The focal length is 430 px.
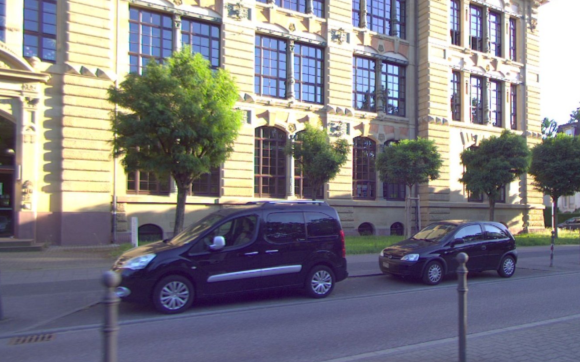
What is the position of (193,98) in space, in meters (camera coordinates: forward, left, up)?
(13.59, 2.83, 2.35)

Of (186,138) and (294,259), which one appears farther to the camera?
(186,138)

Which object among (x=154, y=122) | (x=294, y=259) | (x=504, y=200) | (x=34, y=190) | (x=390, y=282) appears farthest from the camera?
(x=504, y=200)

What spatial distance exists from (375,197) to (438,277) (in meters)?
14.7

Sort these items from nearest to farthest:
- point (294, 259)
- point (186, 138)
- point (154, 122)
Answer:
point (294, 259) < point (154, 122) < point (186, 138)

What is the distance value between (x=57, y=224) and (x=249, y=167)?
27.0 feet

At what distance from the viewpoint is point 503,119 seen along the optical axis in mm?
28133

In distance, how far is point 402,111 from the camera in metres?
26.1

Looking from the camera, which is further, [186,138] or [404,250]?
[186,138]

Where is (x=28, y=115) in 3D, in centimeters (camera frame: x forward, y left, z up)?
(1789, 977, 235)

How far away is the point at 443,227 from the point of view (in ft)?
38.2

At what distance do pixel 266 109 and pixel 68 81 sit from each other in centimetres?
837

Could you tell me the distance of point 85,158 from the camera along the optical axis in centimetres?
1839

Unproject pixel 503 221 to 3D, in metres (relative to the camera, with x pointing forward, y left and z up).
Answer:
(27.45, -14.29, -2.59)

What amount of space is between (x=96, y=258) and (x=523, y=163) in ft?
60.2

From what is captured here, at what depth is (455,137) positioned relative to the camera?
26.2 metres

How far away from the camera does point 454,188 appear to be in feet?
85.1

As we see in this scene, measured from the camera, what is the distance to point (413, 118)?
25861mm

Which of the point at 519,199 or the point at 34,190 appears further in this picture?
the point at 519,199

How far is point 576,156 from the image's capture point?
2145 cm

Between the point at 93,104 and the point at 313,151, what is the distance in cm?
920

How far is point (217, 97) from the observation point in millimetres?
14354

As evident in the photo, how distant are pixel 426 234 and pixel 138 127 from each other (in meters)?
8.68
